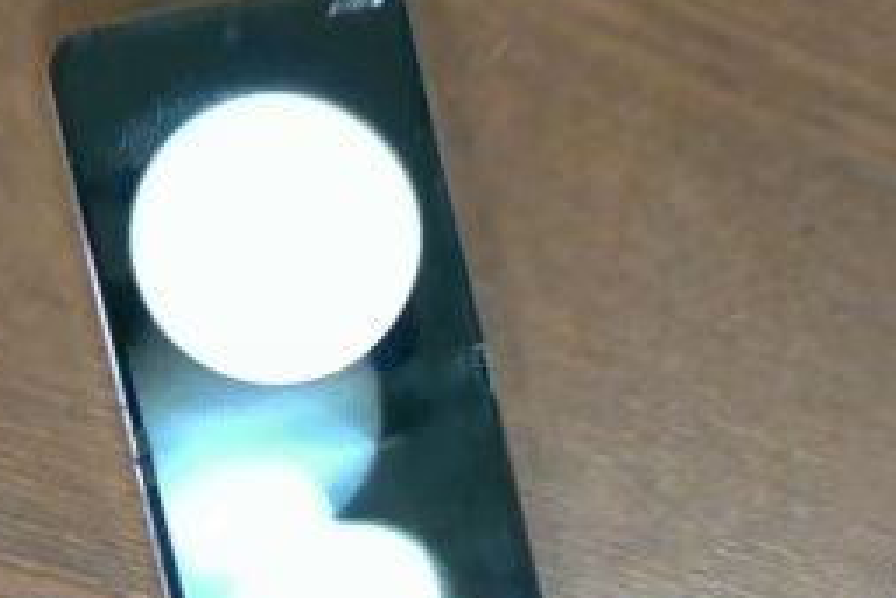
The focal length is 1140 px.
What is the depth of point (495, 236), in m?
0.239
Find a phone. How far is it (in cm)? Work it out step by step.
Location: (274, 260)
Opposite edges: (133, 444), (488, 363)
Size in pixels = sqrt((488 - 133)**2 + (444 - 363)**2) = 364 px
Physical size ~ 7.1 cm
Depth = focal length * physical size / size in pixels = 1140 * 7.1 / 364 = 22.2 cm
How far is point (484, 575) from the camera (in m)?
0.228
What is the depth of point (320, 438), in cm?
22.5
